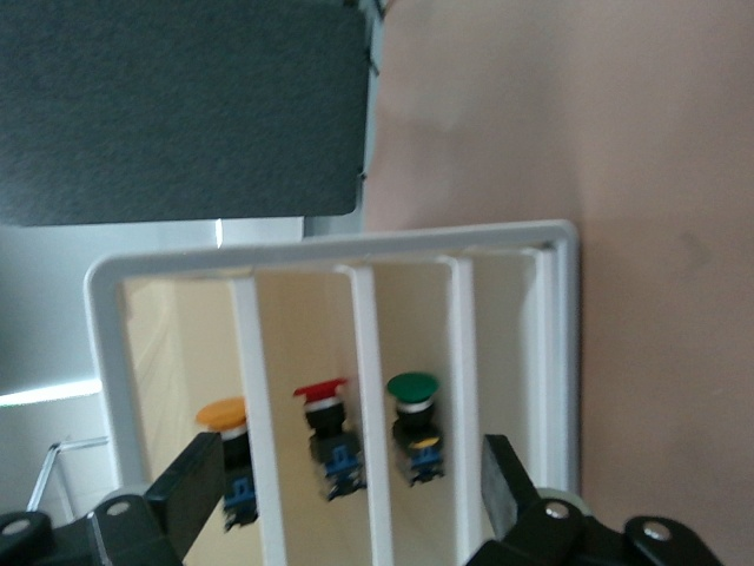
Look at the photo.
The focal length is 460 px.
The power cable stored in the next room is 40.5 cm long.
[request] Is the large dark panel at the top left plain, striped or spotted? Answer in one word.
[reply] Plain
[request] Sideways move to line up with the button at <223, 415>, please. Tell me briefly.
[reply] Something like 9.1 cm left.
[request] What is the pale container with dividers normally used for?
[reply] Sorting and storing small items
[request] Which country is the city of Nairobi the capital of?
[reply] Nairobi is the capital of Kenya.
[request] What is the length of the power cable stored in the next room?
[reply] The power cable is 40.5 cm long.
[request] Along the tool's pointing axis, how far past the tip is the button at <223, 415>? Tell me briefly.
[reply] About 12.7 cm, forward only.
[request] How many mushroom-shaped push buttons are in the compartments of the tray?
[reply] Three buttons
